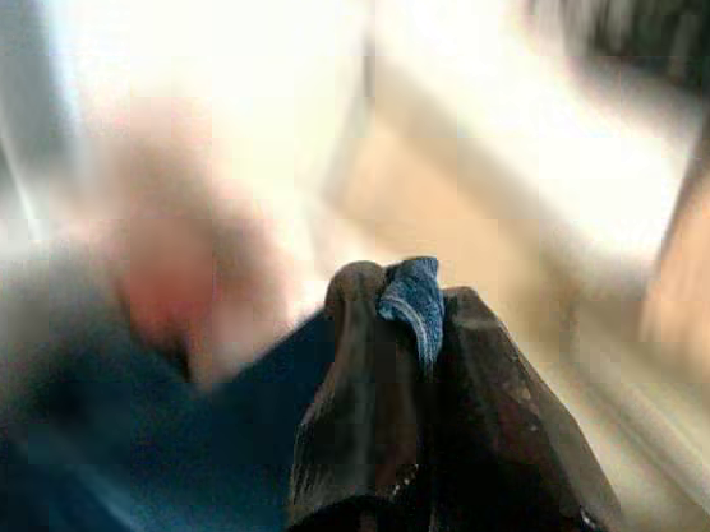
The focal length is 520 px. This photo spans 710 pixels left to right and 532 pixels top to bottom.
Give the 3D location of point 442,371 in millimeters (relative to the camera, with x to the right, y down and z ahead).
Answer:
(12, 15, 71)

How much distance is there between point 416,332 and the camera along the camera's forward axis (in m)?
0.071

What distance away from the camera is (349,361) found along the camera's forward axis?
66 millimetres

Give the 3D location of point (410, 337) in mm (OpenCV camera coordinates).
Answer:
(8, 10, 71)

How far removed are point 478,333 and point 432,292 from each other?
0.011 metres

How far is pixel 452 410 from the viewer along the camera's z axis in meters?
0.065

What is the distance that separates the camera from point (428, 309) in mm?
75

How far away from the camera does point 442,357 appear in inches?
2.88

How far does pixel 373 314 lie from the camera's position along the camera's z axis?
7.4 centimetres

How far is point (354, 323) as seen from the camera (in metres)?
0.072

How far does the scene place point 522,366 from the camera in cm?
6.7

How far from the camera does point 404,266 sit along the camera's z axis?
86mm

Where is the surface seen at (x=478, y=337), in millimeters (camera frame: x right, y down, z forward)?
(17, 10, 71)
